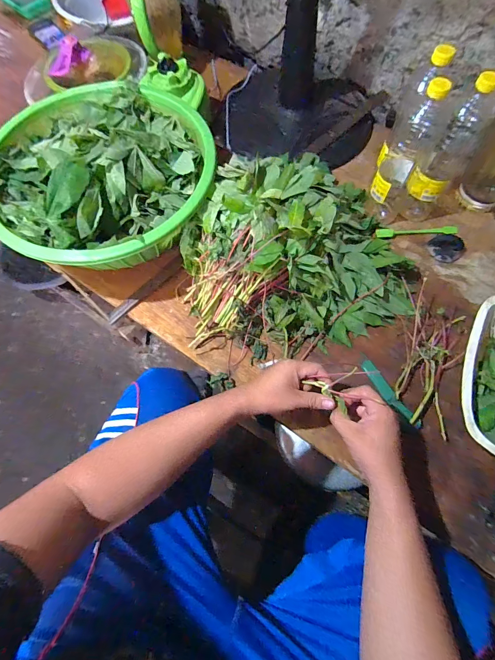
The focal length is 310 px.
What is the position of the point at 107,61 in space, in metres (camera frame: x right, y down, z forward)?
(-0.383, -0.734, 0.896)

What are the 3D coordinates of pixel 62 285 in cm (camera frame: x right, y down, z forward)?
(-65.6, -15.6, 113.8)

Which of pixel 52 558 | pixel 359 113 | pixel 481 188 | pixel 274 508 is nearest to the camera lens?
pixel 52 558

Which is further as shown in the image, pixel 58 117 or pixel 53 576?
pixel 58 117

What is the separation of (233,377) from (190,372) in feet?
1.915

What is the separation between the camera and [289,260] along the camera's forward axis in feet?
1.762

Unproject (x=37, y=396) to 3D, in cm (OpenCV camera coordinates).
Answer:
(-71.1, 22.7, 107.3)

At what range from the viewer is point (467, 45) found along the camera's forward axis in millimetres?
687

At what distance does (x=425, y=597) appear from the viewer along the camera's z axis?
1.101 ft

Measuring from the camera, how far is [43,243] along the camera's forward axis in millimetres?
537

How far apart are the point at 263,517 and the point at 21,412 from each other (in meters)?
0.861

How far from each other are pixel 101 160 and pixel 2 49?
0.834 metres

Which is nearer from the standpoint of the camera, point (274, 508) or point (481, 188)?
point (481, 188)

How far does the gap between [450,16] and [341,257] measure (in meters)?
0.576

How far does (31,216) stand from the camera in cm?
53.0

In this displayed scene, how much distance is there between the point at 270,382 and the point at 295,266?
221 millimetres

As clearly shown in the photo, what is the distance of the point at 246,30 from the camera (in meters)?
0.936

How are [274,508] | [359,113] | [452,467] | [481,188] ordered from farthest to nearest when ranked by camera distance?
[274,508] → [359,113] → [481,188] → [452,467]

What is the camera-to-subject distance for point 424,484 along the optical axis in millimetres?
525

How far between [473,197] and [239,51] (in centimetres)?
82.1

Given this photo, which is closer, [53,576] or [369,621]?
[53,576]

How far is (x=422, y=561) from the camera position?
1.164ft

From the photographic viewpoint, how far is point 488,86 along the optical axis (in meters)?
0.487
